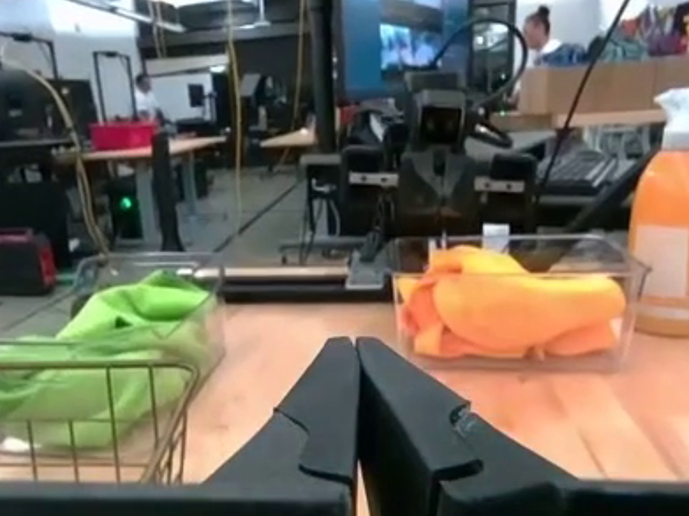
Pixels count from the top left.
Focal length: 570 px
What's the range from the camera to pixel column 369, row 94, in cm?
131.9 cm from the camera.
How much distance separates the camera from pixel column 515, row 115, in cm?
Roughly 258.4 cm from the viewpoint.
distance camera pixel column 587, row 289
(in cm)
55.2 cm, roughly.
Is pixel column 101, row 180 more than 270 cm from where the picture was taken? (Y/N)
Y
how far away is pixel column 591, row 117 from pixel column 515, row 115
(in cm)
It comes to 35.8 cm.
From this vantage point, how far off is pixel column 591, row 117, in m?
Roughly 2.304 m.
